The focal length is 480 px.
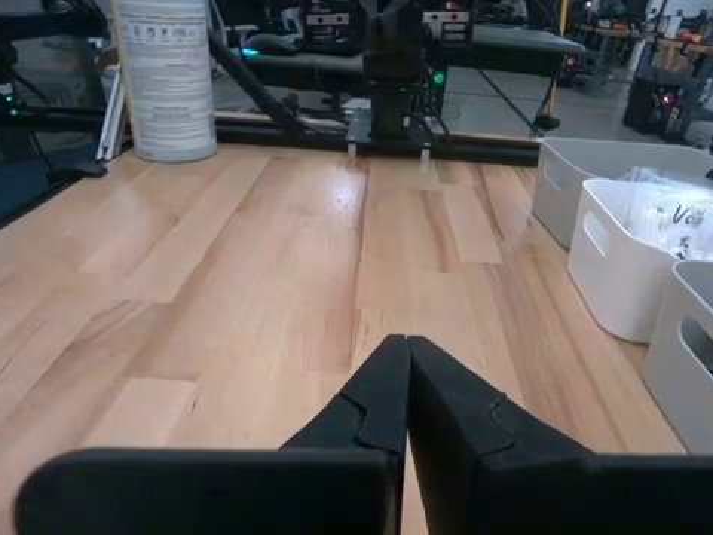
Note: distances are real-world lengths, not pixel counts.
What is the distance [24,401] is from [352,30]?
472mm

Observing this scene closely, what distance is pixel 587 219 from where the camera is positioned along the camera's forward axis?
0.39 m

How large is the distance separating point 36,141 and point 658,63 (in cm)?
558.6

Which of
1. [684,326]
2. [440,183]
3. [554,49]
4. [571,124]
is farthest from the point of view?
[571,124]

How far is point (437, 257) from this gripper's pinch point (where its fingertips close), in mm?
348

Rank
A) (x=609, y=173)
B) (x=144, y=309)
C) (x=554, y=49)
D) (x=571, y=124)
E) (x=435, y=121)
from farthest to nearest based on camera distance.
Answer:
(x=571, y=124) > (x=554, y=49) > (x=435, y=121) > (x=609, y=173) > (x=144, y=309)

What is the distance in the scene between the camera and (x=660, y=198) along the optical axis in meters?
0.40

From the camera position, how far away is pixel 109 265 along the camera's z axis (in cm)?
40.6

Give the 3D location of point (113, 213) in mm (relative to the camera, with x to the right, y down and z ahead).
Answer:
(-246, -55, 491)

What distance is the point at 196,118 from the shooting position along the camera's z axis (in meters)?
0.62

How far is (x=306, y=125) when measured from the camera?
71.1cm

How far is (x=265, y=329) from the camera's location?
344 millimetres

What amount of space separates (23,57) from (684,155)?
3.056 ft

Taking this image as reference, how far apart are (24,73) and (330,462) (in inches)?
37.09

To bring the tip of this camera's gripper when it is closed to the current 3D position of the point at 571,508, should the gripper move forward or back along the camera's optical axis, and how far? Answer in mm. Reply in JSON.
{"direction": "back", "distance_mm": 72}

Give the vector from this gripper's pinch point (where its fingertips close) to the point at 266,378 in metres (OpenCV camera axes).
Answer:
(-0.069, 0.050, 0.192)

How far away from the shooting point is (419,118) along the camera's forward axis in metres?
0.71

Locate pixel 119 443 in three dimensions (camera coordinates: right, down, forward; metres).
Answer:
(-0.124, 0.092, 0.253)

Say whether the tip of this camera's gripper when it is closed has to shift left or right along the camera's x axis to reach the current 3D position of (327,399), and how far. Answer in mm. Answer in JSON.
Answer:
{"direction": "left", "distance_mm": 30}

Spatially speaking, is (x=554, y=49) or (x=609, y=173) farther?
(x=554, y=49)

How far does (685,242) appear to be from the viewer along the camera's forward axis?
14.93 inches

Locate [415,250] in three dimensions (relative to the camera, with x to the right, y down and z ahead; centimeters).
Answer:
(5.6, -1.6, 46.2)

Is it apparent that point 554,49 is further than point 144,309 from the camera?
Yes

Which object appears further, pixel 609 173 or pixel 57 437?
pixel 609 173

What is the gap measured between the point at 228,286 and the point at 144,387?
0.12 m

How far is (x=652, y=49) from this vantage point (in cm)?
469.4

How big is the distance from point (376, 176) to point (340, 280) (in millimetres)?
268
